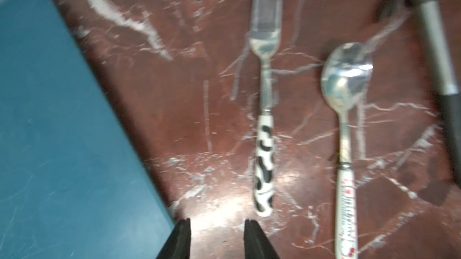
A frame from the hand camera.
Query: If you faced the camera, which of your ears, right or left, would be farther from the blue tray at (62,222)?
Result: Left.
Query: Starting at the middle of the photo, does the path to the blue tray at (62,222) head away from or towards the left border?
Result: Towards.
